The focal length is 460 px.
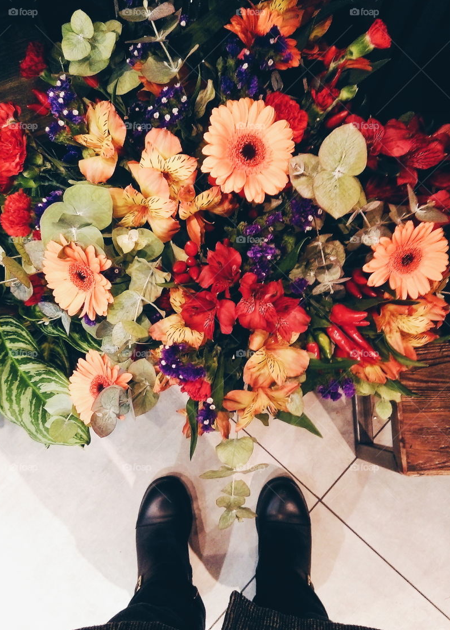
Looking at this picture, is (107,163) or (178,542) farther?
(178,542)

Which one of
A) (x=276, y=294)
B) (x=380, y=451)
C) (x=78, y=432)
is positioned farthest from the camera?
(x=380, y=451)

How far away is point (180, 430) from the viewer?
140 centimetres

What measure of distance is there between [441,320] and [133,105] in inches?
23.4

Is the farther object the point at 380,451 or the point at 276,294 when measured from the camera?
the point at 380,451

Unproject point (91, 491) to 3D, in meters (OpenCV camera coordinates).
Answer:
(-0.41, 0.54, 1.40)

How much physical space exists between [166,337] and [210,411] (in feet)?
0.48

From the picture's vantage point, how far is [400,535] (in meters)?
1.37

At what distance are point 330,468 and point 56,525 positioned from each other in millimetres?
855

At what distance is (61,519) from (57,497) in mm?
66

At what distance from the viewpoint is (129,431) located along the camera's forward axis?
1401mm

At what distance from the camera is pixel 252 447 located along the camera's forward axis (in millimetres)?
766

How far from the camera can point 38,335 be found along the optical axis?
1014mm

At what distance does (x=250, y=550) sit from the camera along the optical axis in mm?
1385

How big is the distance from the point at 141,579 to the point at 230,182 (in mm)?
1151

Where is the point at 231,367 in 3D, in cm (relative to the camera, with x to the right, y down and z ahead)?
(1, 9, 77)

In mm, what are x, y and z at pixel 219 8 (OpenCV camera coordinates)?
(-9, -465, 700)

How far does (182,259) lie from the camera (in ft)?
2.38

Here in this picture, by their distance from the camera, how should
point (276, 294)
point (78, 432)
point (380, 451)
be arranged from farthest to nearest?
point (380, 451)
point (78, 432)
point (276, 294)

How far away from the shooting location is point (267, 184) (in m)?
0.65

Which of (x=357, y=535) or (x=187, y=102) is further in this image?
(x=357, y=535)

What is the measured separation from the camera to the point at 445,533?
1.36m

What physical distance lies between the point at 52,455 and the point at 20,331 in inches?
25.0
